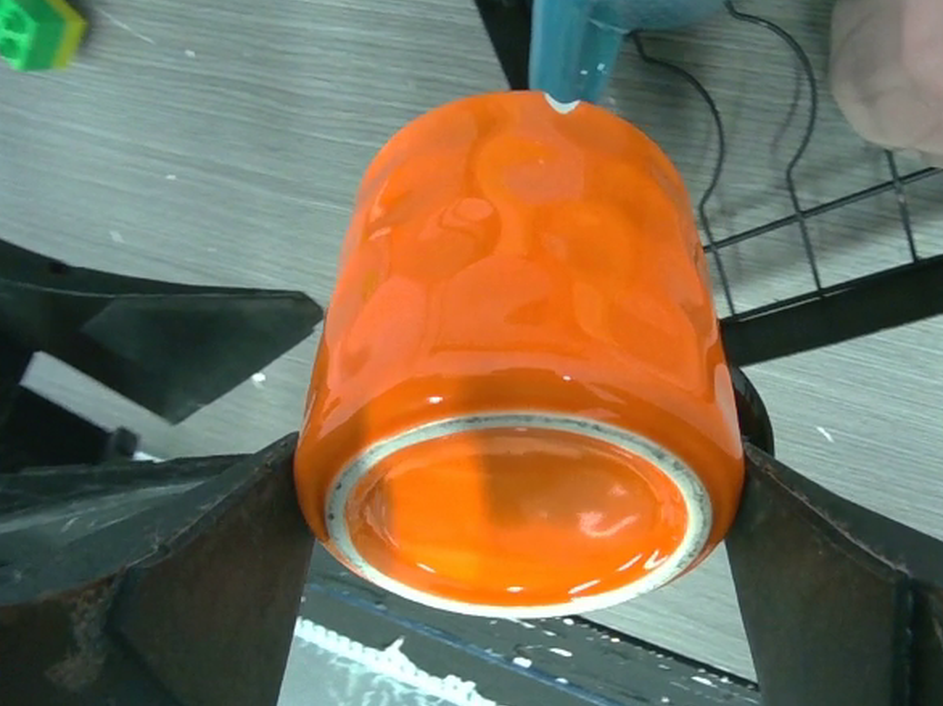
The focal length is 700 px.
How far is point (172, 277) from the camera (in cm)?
43.2
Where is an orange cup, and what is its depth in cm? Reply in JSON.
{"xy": [520, 447], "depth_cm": 11.0}
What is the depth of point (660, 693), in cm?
44.5
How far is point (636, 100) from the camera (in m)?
0.292
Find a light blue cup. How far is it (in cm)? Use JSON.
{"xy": [591, 5], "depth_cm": 18.8}
